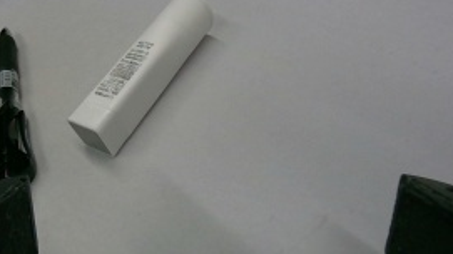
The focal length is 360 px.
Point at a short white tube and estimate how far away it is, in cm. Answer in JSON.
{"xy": [107, 116], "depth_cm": 14.9}
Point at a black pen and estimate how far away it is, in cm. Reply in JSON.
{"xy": [15, 156], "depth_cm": 16.4}
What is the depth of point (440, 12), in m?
0.162
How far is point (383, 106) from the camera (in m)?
0.141
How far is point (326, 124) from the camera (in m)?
0.142
